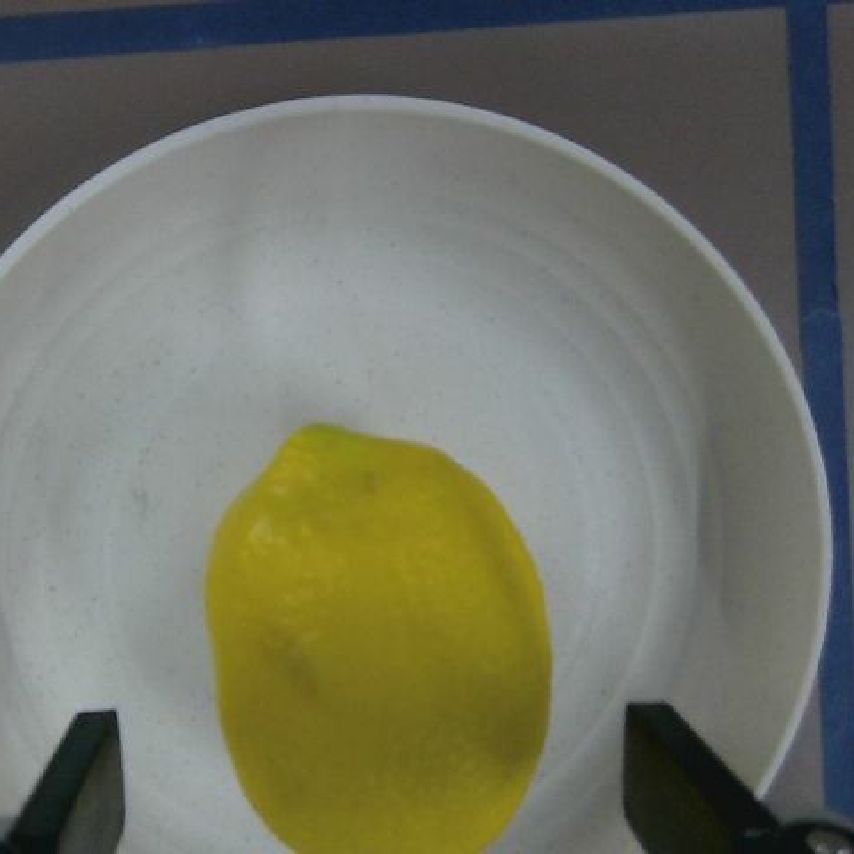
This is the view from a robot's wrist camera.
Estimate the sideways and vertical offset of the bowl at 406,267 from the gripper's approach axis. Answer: Shift 10 millimeters to the right and 92 millimeters up.
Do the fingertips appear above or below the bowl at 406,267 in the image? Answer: The fingertips appear below the bowl at 406,267 in the image.
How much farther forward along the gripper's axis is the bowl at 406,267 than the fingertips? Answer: Roughly 33 millimeters.
